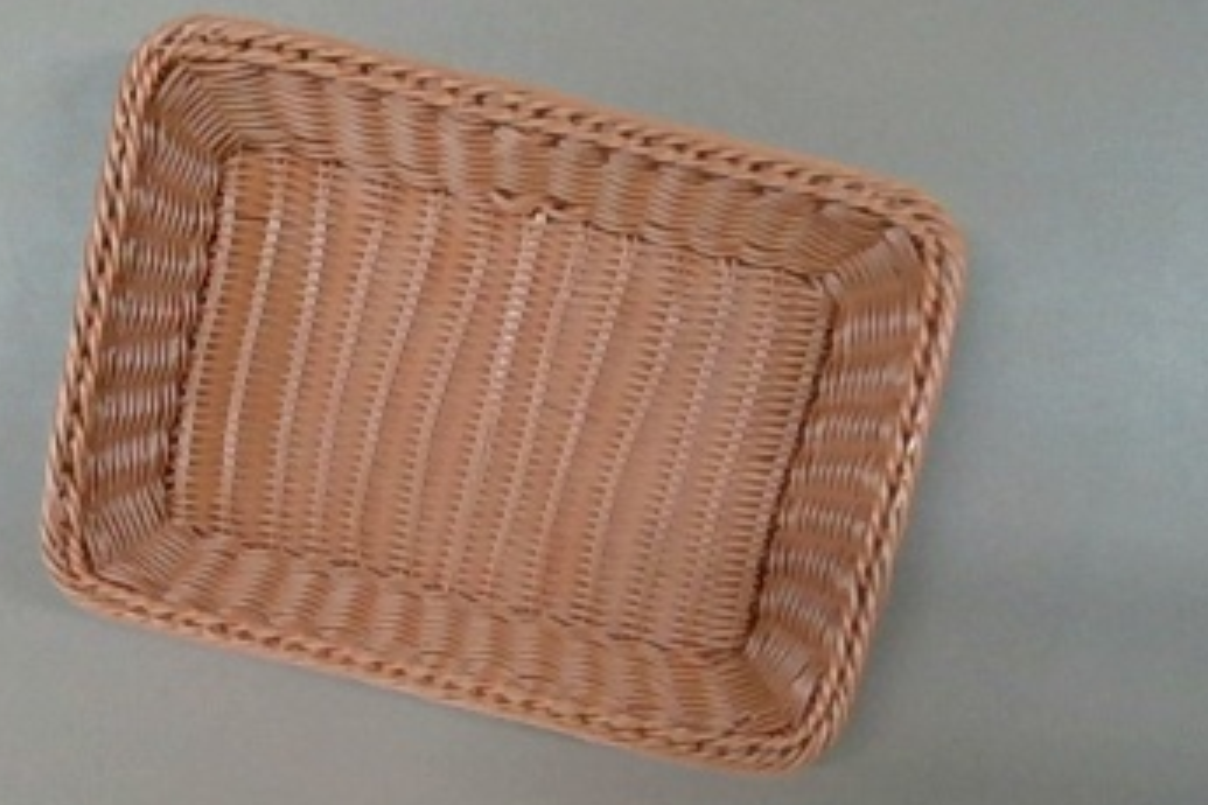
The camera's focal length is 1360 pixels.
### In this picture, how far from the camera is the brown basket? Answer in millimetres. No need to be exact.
606 mm.

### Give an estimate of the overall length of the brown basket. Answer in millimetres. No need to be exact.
346 mm.

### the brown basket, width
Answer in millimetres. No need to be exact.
245 mm.

